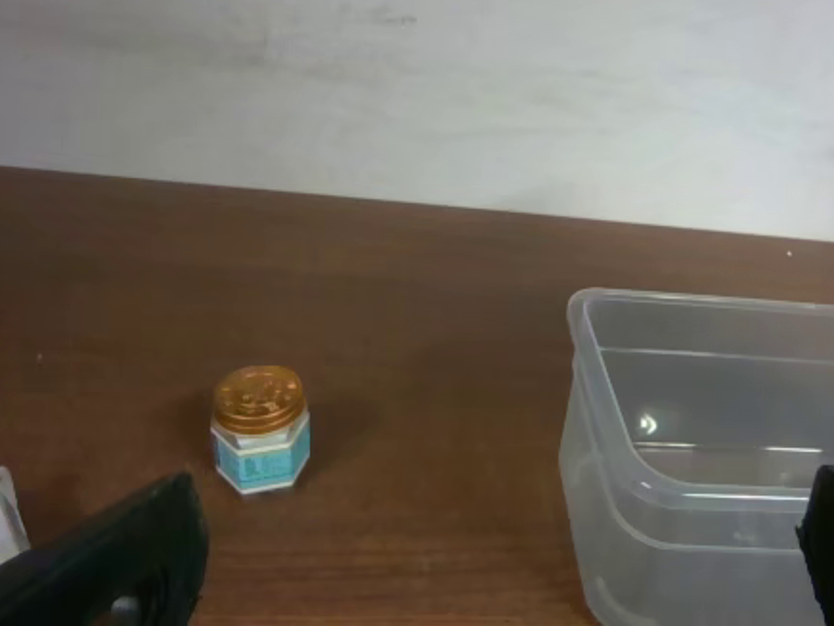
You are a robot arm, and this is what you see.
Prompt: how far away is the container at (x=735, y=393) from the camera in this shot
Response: 35.0cm

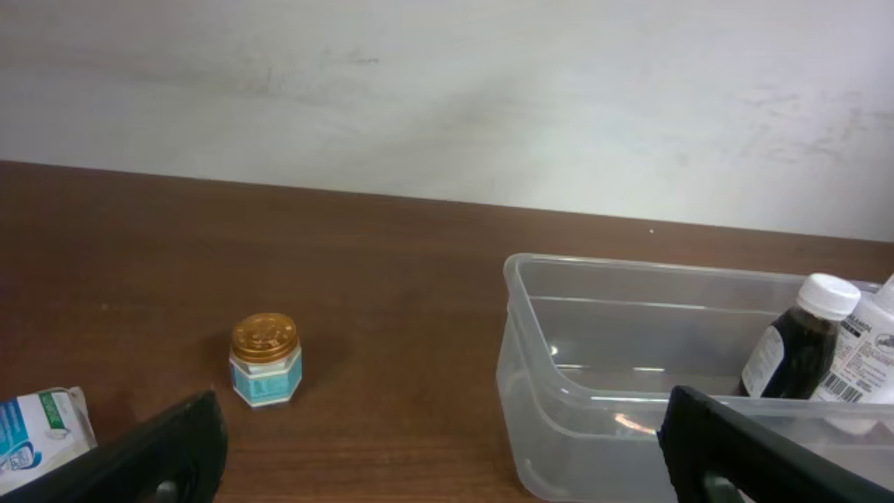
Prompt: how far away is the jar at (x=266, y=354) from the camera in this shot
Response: 27.5cm

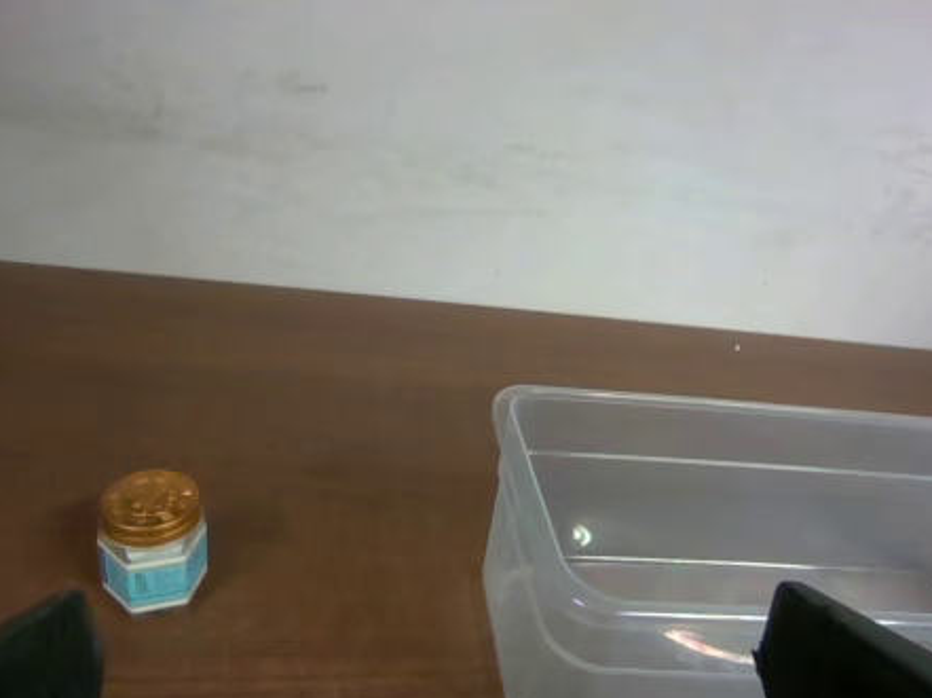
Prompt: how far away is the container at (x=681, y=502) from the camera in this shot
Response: 35.2cm

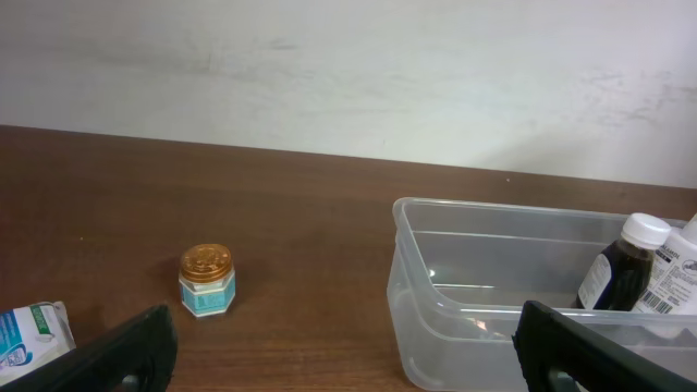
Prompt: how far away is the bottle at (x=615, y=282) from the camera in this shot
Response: 31.7cm

